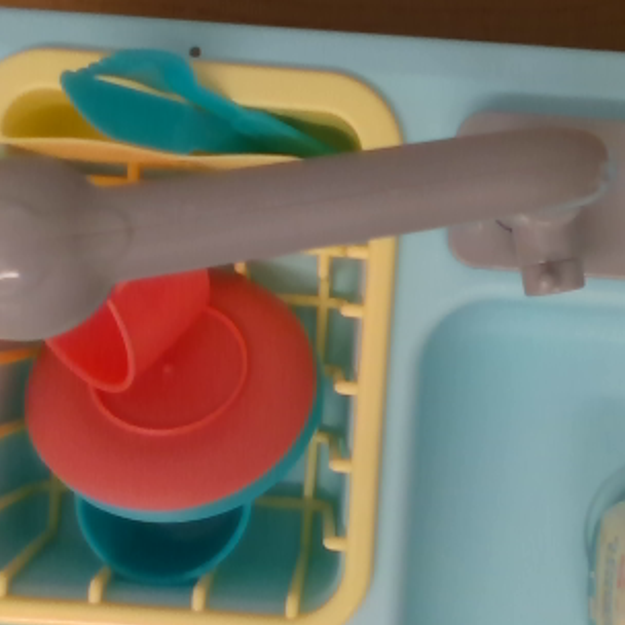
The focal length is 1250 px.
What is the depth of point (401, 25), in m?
0.514
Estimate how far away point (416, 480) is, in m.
0.467
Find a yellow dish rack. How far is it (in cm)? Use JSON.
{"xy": [9, 554], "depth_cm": 42.5}
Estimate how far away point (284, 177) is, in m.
0.234
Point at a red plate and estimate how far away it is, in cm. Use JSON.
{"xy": [181, 445], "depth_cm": 40.7}
